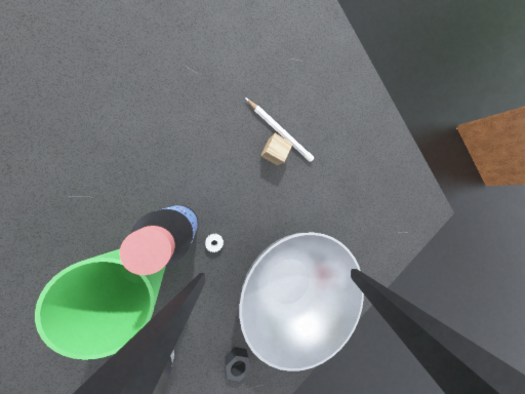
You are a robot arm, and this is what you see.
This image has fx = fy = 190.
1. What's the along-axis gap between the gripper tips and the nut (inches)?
5.3 in more.
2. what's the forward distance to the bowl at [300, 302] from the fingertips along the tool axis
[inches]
6.6 in or so.
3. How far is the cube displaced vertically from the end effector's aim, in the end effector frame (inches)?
Looks like 4.0 in up.
